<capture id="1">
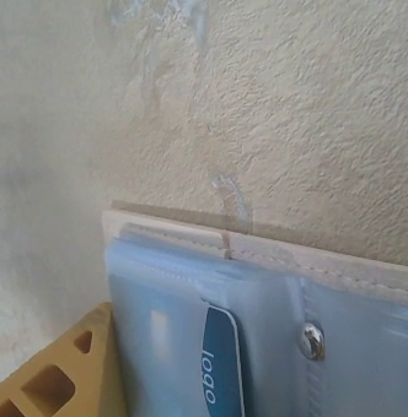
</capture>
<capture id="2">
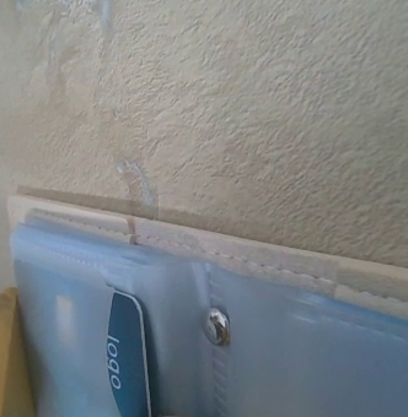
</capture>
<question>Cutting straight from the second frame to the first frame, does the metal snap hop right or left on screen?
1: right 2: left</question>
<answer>1</answer>
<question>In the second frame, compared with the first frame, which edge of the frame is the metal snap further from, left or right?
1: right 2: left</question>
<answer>1</answer>
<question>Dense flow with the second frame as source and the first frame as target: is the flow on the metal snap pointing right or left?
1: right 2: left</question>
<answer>1</answer>
